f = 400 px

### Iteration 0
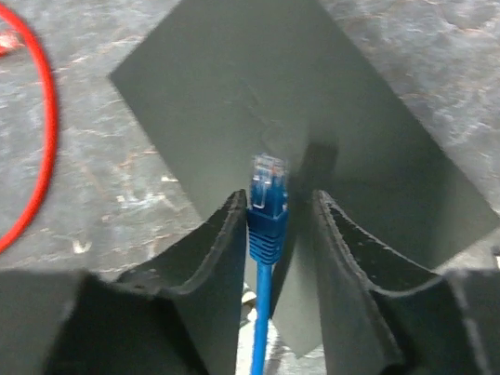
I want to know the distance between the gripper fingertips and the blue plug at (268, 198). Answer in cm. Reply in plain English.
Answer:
I estimate 1.1 cm.

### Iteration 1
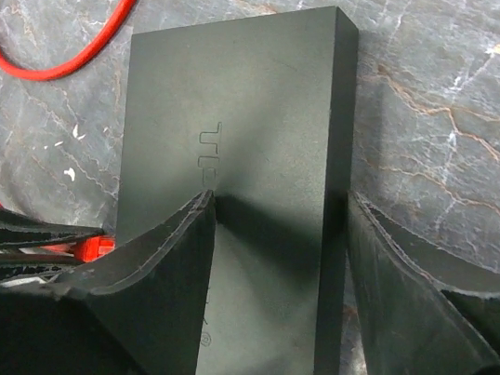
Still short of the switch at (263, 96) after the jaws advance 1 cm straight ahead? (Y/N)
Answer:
Y
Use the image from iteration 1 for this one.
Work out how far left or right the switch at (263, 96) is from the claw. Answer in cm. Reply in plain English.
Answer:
Just about 0.6 cm to the left.
